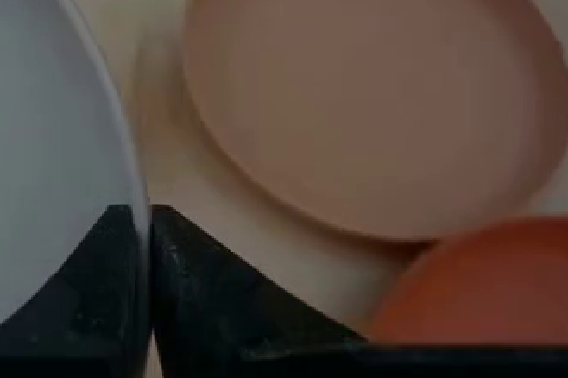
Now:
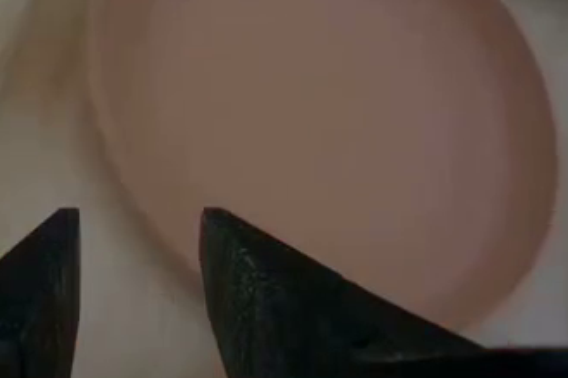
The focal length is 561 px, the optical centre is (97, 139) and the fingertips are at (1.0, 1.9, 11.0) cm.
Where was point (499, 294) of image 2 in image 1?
[535, 187]
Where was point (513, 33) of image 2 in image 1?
out of view
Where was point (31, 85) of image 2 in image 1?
[157, 125]
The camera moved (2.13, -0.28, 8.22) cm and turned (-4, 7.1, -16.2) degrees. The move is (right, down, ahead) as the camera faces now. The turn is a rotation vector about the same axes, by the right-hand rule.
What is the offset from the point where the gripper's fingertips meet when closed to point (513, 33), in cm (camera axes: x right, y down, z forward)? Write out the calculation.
Same point in image 1: out of view, so can't triangulate
Depth by eye: about 24.0 cm
Right of the camera: about 18.1 cm
Down from the camera: about -4.6 cm
Offset = (right, down, depth) - fingertips = (18.1, -4.6, 24.0) - (1.0, 1.9, 11.0) = (17.1, -6.5, 13.0) cm
If I closed now, would that point be between the fingertips? no
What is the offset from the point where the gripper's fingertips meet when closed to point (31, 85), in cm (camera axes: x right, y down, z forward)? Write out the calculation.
Same point in image 1: (157, 125)
Lens distortion: small
Without the rotation = (157, 125) rotated by (4, -7.1, 16.2) degrees = (95, 94)
Disparity in x = 95 - 31 = 64 px
Pixels from centre = 95 - 97 = -2 px
Depth = (focal length * move right - pixels from centre * move ahead) / disparity = (561 * 2.13 - (-2) * 8.22) / 64 = (1194.93 - (-16.44)) / 64 = 1211.37 / 64 = 18.9 cm
Right of the camera = (x - centre x) * depth / focal length = (31 - 97) * 18.9 / 561 = -2.2 cm
Down from the camera = (y - centre y) * depth / focal length = (85 - 139) * 18.9 / 561 = -1.8 cm
Offset = (right, down, depth) - fingertips = (-2.2, -1.8, 18.9) - (1.0, 1.9, 11.0) = (-3.2, -3.7, 7.9) cm
If I closed now, would that point be between the fingertips? no
